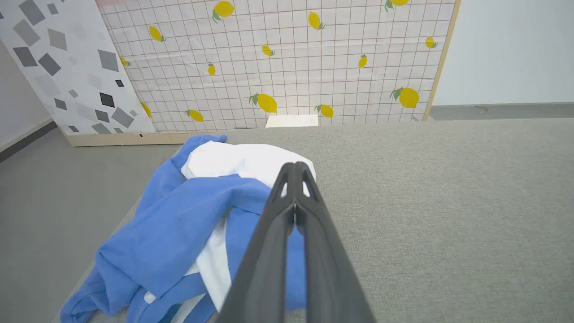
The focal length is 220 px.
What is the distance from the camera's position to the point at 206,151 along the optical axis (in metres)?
0.306

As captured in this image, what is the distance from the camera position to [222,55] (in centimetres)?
85.4

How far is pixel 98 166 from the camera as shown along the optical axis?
1077mm

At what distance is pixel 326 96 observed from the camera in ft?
3.039

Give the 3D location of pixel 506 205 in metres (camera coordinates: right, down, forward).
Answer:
(0.262, 0.061, 0.251)

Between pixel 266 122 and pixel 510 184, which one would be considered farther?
pixel 266 122

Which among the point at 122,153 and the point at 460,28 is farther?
the point at 122,153

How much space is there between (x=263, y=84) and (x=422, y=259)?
0.835 m

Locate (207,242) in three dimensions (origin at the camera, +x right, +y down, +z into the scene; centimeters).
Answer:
(-6.6, 7.5, 18.5)

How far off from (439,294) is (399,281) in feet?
0.111

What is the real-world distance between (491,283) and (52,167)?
66.92 inches

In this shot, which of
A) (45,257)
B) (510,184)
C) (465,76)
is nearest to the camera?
(510,184)

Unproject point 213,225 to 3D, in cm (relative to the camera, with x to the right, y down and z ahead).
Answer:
(-6.2, 6.1, 18.7)

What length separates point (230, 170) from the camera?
10.70 inches

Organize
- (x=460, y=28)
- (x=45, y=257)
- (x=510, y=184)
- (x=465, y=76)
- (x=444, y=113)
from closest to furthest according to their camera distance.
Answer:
(x=510, y=184), (x=45, y=257), (x=460, y=28), (x=465, y=76), (x=444, y=113)

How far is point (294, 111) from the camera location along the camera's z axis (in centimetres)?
97.6

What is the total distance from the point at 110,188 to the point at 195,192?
39.04 inches

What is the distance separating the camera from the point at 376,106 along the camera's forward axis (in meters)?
0.935

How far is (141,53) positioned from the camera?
0.869 m

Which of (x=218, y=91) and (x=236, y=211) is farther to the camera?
(x=218, y=91)

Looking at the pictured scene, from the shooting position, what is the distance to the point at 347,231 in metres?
0.247

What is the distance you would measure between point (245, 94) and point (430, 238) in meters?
0.859

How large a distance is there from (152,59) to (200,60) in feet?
0.656
